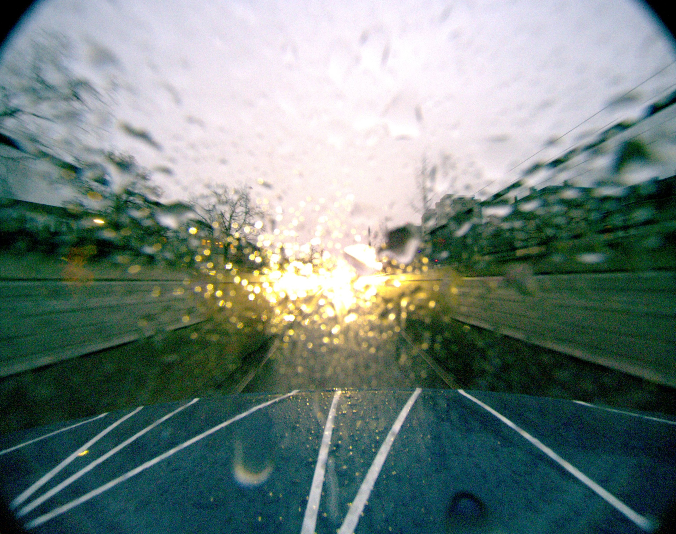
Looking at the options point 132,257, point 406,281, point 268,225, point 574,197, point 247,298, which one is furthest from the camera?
point 574,197

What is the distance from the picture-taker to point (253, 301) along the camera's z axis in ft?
23.9

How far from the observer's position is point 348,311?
9.40 meters

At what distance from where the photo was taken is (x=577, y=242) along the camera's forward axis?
43.4 m

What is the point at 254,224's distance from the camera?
38308mm

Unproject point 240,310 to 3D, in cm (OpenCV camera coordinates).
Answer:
(-263, 109, 630)

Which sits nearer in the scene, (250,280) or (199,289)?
(199,289)

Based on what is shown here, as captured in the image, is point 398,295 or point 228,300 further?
point 398,295

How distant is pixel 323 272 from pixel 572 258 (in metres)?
41.0

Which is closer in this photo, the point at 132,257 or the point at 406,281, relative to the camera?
the point at 406,281

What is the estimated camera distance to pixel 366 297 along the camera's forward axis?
14.3m

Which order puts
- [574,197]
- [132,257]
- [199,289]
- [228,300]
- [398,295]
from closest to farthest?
[199,289]
[228,300]
[398,295]
[132,257]
[574,197]

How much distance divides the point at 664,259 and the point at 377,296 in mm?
38037

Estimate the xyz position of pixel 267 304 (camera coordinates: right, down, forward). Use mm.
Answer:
(-2616, 1283, 8678)

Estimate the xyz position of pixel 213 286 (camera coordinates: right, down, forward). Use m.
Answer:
(-2.67, 0.35, 5.04)

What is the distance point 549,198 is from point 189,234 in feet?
198

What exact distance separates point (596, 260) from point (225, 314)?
5026 cm

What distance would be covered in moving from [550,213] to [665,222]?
56.7 feet

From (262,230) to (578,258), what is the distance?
53897mm

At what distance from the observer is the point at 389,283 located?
35.2ft

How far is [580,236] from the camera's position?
43.6 metres

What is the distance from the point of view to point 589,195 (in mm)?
44866

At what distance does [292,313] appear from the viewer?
938 cm
